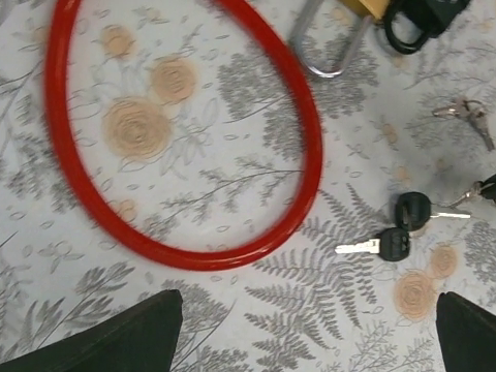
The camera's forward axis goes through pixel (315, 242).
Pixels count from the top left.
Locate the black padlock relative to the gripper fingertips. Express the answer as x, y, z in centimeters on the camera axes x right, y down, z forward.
[9.2, -20.2, 20.4]

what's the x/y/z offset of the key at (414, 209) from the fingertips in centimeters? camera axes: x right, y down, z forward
[8.0, -4.4, 19.7]

